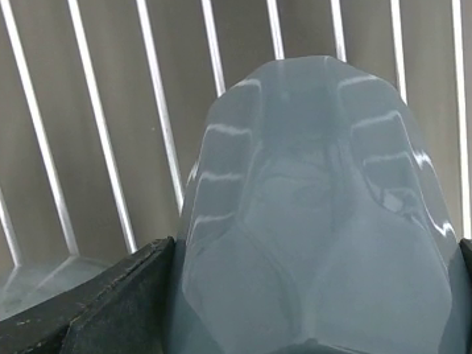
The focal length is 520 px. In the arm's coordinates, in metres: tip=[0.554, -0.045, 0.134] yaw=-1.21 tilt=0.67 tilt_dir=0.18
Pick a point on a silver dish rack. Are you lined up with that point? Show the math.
Silver dish rack: at (83, 69)
Going straight down, the gripper lands at: (317, 253)
Error right in the image ≈ -0.091 m
Error up in the image ≈ 0.054 m
Image right, in the arm's axes = (cos(yaw), sin(yaw)) = (cos(-1.21), sin(-1.21)) = (0.353, -0.936)
Image up, in the arm's axes = (-sin(yaw), cos(yaw)) = (0.936, 0.353)
Move = error right * image right + error up * image up = -0.091 * (0.353, -0.936) + 0.054 * (0.936, 0.353) = (0.018, 0.104) m
Goal = tip + move = (0.554, -0.045) + (0.018, 0.104) = (0.572, 0.059) m
Length of the move = sqrt(0.018^2 + 0.104^2) = 0.106 m
Lined up (within 0.02 m)? 0.106 >= 0.02, so no
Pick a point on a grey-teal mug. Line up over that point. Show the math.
Grey-teal mug: at (313, 252)
Going straight down, the gripper lands at: (317, 253)
Error right in the image ≈ -0.007 m
Error up in the image ≈ 0.016 m
Image right, in the arm's axes = (cos(yaw), sin(yaw)) = (cos(-1.21), sin(-1.21)) = (0.353, -0.936)
Image up, in the arm's axes = (-sin(yaw), cos(yaw)) = (0.936, 0.353)
Move = error right * image right + error up * image up = -0.007 * (0.353, -0.936) + 0.016 * (0.936, 0.353) = (0.013, 0.012) m
Goal = tip + move = (0.554, -0.045) + (0.013, 0.012) = (0.567, -0.033) m
Length of the move = sqrt(0.013^2 + 0.012^2) = 0.018 m
Already lined up (within 0.02 m)? 0.018 < 0.02, so yes
